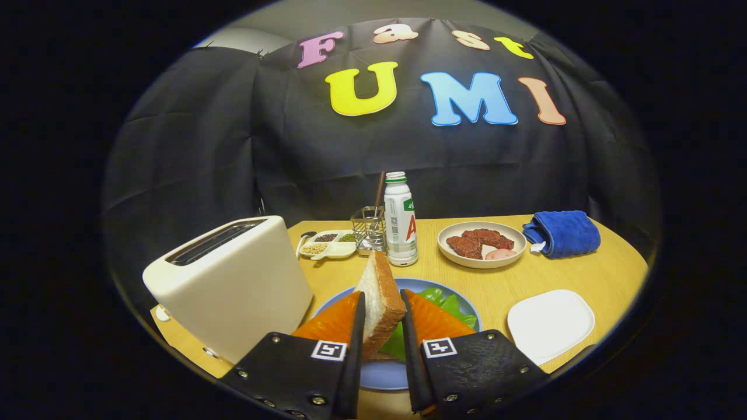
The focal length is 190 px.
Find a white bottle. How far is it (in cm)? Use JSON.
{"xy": [400, 218], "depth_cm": 36.8}
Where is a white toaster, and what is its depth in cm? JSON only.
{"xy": [234, 279], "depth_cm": 13.6}
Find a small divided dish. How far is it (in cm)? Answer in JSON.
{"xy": [332, 242], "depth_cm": 51.5}
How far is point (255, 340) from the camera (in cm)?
13.2
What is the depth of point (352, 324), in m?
0.091
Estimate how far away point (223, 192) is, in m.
0.667
